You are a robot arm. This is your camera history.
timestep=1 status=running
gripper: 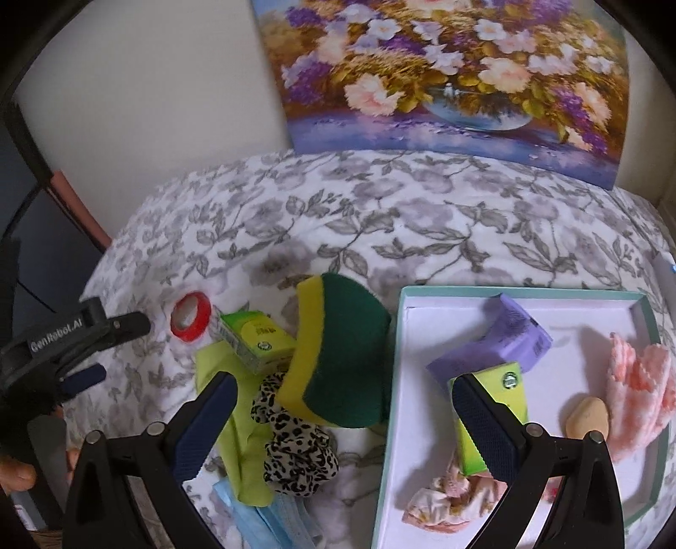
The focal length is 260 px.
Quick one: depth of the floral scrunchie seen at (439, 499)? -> 121 millimeters
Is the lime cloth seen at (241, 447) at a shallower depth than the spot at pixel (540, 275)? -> Yes
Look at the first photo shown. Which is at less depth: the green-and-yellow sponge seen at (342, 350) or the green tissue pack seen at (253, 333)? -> The green-and-yellow sponge
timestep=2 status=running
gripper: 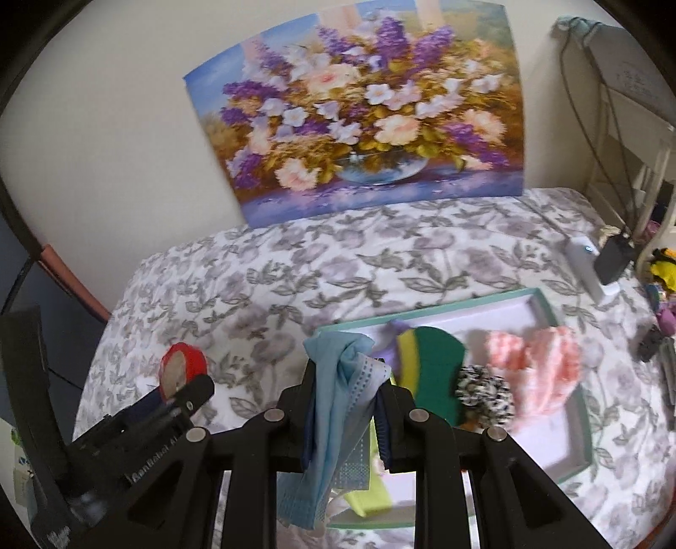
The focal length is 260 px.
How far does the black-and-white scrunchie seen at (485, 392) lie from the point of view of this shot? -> 189 millimeters
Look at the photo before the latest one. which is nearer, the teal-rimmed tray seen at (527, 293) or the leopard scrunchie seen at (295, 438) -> The leopard scrunchie
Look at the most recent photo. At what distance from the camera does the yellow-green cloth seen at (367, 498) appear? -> 199 millimeters
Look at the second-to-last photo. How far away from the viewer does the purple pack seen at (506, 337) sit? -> 160 millimeters
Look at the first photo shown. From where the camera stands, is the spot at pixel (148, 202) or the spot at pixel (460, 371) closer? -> The spot at pixel (460, 371)
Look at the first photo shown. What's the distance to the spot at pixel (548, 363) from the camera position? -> 164 millimeters
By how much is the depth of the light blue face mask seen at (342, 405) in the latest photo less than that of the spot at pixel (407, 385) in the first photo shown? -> 94 millimeters
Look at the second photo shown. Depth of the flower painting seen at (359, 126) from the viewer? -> 375 millimeters
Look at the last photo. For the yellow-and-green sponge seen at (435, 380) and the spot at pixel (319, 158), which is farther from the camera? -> The spot at pixel (319, 158)
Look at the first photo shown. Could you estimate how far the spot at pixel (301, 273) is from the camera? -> 270 millimeters
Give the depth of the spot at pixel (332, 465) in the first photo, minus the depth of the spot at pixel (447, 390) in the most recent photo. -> -66 millimeters
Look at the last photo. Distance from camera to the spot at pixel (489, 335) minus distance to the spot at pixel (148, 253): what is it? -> -468 millimeters
